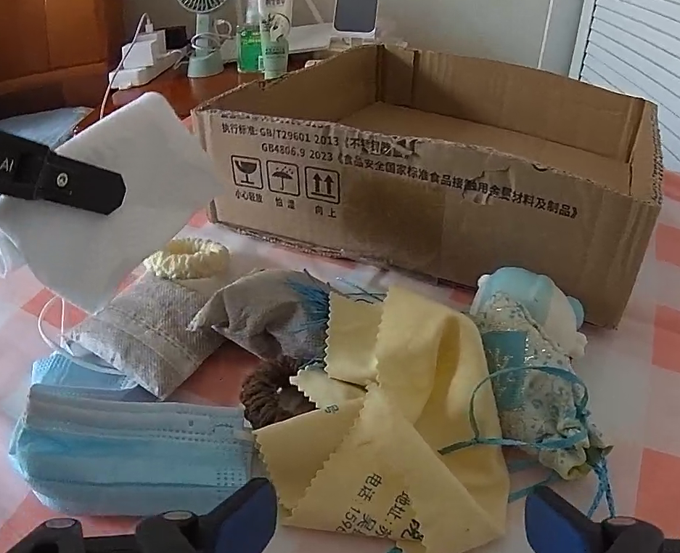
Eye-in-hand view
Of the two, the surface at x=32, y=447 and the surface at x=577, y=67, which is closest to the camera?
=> surface at x=32, y=447
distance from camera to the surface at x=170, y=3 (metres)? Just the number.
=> 0.964
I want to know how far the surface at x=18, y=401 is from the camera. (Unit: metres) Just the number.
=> 0.226
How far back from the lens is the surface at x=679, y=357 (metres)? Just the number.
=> 0.239
